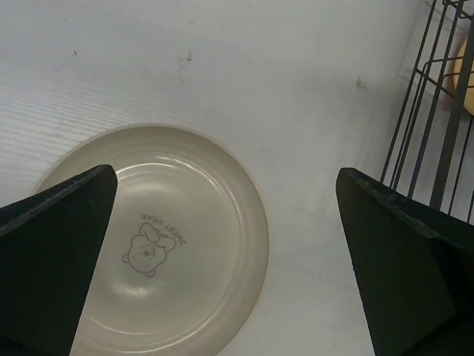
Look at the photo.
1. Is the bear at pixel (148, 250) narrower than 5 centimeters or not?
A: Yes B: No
A
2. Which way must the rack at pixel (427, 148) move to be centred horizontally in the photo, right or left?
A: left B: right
A
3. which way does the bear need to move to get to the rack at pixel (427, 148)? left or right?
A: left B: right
B
